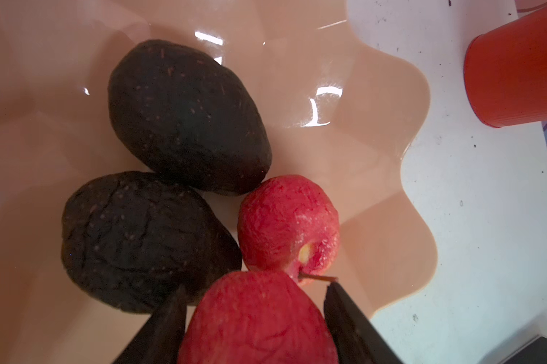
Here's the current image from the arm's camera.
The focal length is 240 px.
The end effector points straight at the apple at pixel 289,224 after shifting 1.8cm right and 1.1cm up.
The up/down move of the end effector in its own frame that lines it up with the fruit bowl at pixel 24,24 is 9.0cm up.
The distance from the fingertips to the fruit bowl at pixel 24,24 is 13.7cm.
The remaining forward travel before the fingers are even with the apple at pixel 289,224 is 2.9cm.
